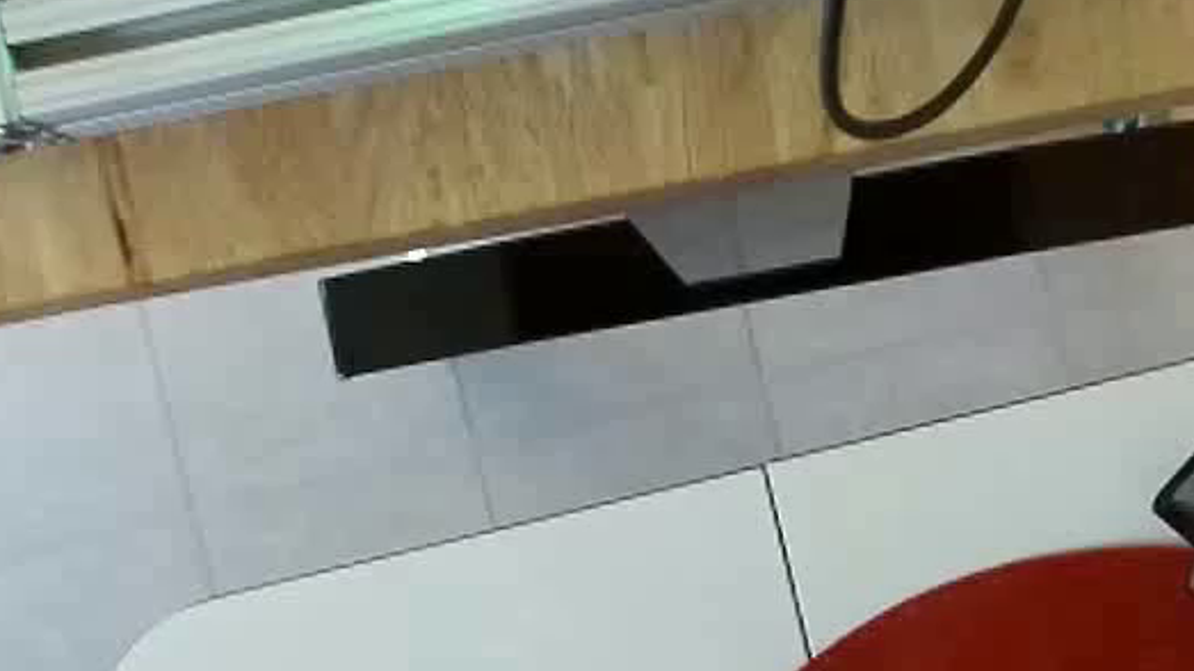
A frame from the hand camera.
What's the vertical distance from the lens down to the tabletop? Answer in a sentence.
The camera is at 22.5 inches.
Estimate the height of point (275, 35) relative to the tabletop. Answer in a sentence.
Its height is 1.3 inches.
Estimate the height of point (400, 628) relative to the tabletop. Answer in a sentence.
Its height is 0.0 inches.
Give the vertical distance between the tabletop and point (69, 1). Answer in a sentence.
Its height is 1.4 inches.
